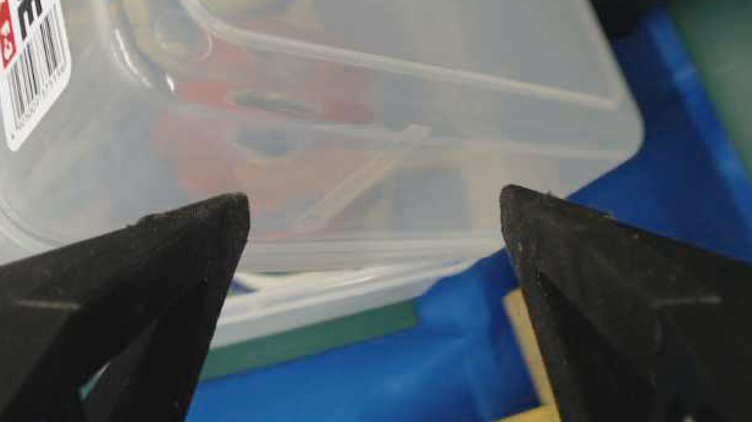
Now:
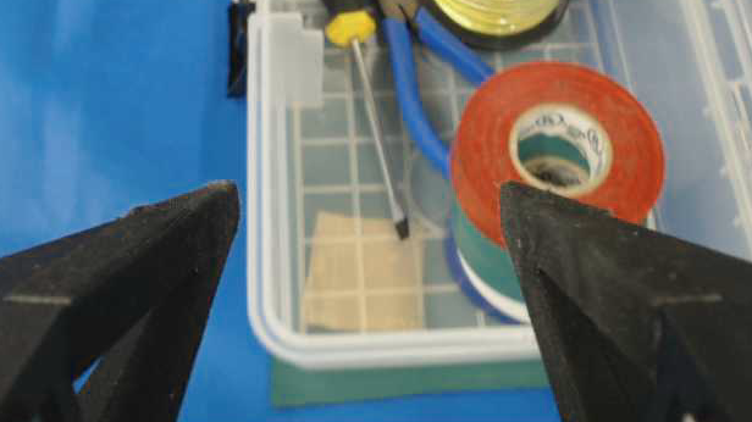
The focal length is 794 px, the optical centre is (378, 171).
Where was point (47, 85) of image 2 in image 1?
out of view
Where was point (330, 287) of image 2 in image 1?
hidden
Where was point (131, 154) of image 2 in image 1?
out of view
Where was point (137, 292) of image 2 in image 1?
on the gripper
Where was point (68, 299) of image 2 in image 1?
on the gripper
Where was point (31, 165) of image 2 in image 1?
out of view
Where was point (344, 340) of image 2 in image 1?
hidden
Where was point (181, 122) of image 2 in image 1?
out of view
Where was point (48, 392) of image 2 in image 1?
on the gripper
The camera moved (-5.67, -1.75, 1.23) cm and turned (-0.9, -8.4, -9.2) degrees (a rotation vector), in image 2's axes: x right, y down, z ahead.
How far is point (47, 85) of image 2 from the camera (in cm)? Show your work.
In image 1: out of view, so can't triangulate
Depth by eye ≈ 36.7 cm
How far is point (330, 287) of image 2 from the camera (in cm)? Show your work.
In image 1: hidden, so can't triangulate
Depth by eye ≈ 33.5 cm
